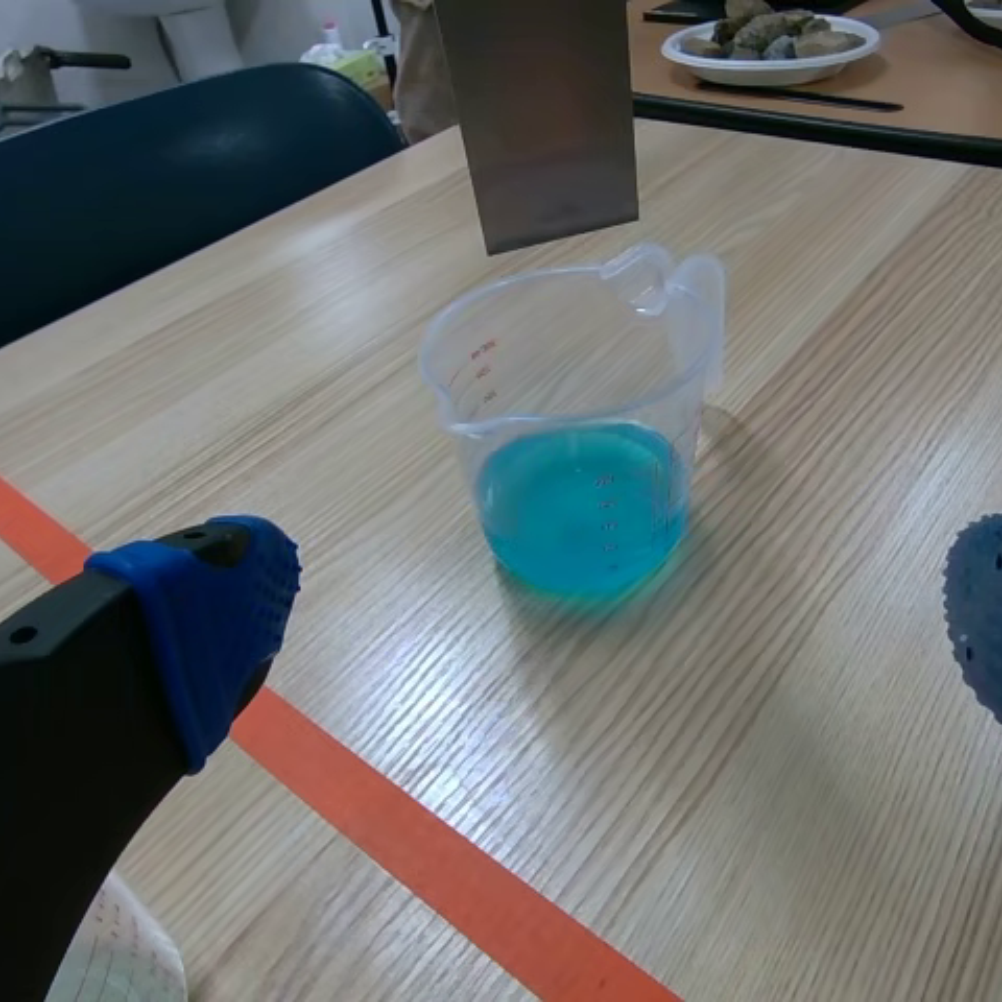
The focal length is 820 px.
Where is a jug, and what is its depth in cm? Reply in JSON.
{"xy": [566, 374], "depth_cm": 31.7}
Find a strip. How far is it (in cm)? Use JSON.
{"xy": [558, 959], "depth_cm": 20.5}
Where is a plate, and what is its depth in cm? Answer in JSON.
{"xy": [721, 72], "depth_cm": 65.7}
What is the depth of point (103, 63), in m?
1.88
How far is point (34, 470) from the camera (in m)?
0.39
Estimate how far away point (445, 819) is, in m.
0.24
